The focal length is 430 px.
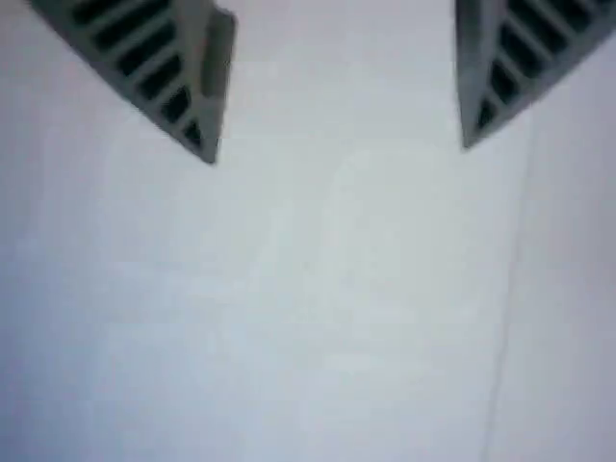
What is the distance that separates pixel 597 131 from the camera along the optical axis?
30.0cm

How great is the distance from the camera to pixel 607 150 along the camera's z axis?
297 mm

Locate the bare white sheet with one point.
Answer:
[318, 307]

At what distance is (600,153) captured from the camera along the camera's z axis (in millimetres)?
297

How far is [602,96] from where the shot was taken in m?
0.304

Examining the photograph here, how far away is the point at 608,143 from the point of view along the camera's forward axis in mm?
298

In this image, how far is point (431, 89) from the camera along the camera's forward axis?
1.027ft
